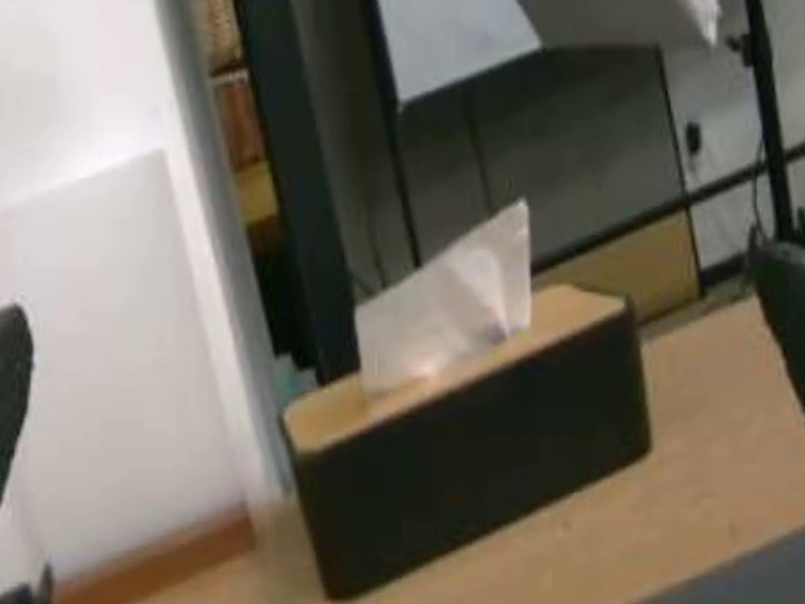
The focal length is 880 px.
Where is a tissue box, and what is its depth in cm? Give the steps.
Position in the image: (407, 474)
Edge pixels: (304, 508), (639, 357)
Size in pixels = √((639 - 304)² + (508 - 357)²) = 367 px
Actual size ≈ 22.0 cm
Depth = focal length · actual size / size in pixels = 880 · 22.0 / 367 = 52.8 cm
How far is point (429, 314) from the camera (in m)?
0.576
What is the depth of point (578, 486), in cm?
53.9
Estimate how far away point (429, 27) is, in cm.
237.2
